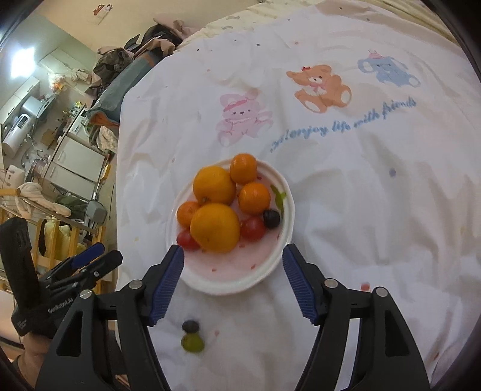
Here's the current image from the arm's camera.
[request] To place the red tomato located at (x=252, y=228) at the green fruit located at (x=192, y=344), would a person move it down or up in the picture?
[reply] Down.
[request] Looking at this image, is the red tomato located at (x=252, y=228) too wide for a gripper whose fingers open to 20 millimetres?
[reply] Yes.
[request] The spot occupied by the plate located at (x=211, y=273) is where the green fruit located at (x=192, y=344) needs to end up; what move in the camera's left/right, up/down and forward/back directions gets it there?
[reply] Right: 24 millimetres, up: 93 millimetres, forward: 48 millimetres.
